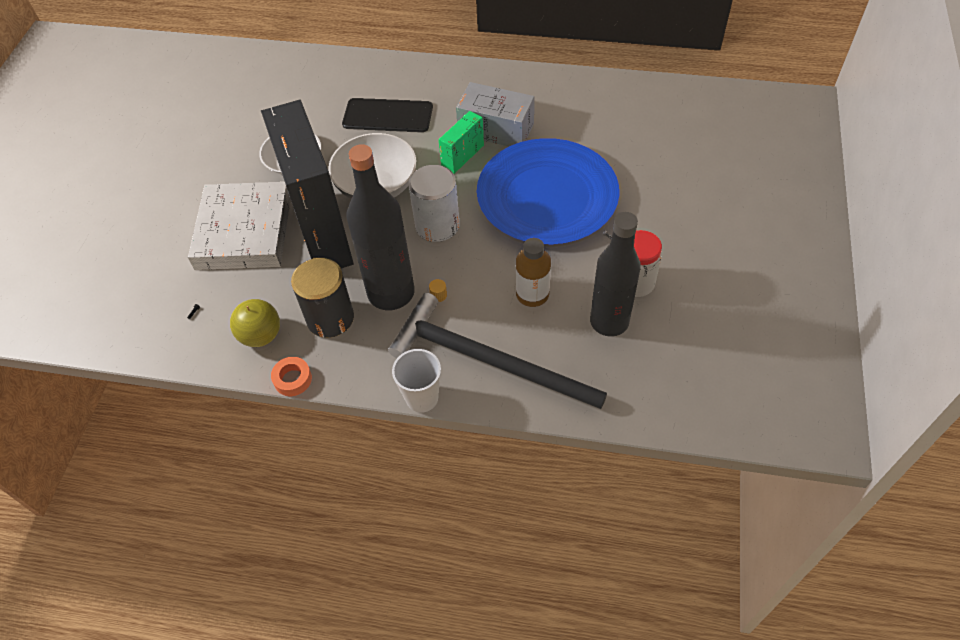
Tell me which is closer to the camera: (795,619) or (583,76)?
(583,76)

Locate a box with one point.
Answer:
(240, 226)

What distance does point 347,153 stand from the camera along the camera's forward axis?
143.4cm

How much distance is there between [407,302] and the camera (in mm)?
1288

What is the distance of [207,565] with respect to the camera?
1.88 m

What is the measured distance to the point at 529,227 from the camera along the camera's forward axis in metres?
1.36

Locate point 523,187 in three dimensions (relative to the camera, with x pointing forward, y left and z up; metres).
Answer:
(1.410, -0.074, 0.226)

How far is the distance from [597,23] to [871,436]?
203.0 centimetres

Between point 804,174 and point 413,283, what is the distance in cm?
69.4

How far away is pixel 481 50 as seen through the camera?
284.5 cm

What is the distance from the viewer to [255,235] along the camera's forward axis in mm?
1335

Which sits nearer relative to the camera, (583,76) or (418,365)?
(418,365)

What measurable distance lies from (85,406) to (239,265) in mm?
1003

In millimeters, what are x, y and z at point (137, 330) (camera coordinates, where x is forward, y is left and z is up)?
(1282, 531, -16)

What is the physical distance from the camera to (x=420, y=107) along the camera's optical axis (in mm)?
1525

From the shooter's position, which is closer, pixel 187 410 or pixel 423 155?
pixel 423 155

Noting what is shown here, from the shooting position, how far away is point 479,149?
1468mm

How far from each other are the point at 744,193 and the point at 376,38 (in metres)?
1.88
